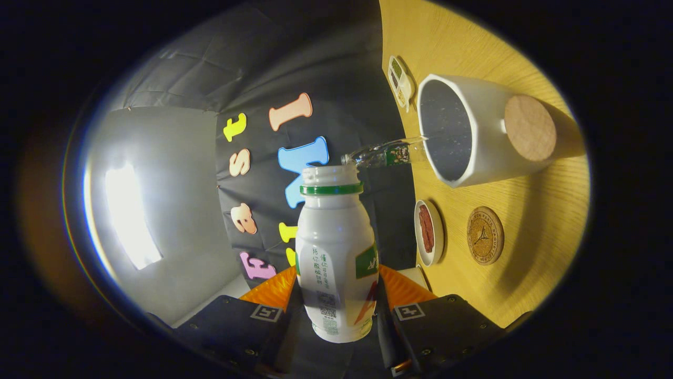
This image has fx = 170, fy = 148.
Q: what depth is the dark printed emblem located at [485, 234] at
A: Approximately 0.168 m.
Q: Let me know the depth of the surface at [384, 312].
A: Roughly 0.069 m from the viewpoint.
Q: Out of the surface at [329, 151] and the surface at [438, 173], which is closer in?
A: I'd say the surface at [438, 173].
